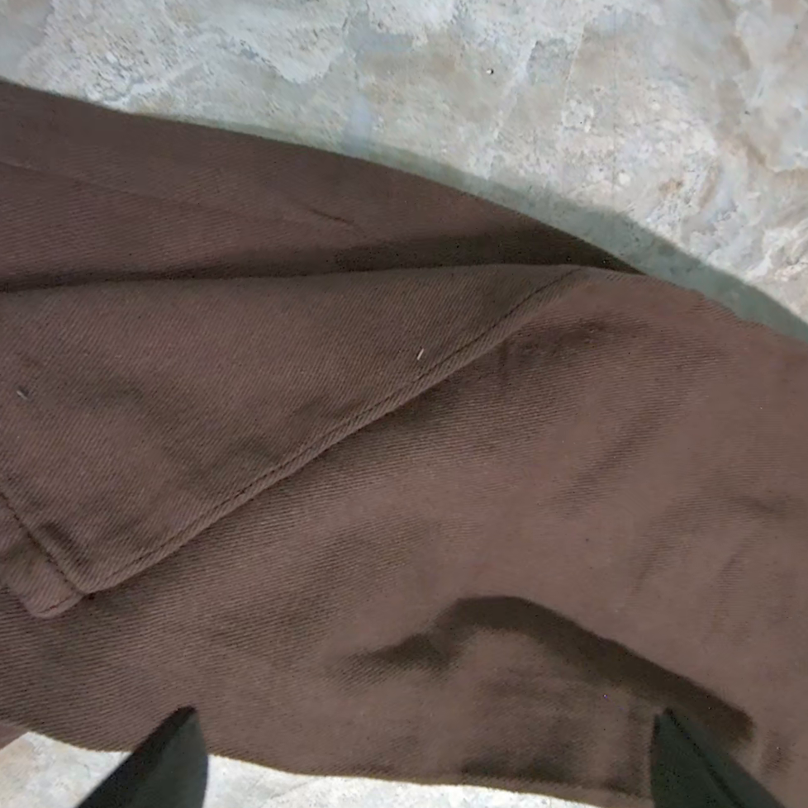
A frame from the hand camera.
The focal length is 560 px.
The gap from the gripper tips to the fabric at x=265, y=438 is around 118 mm.
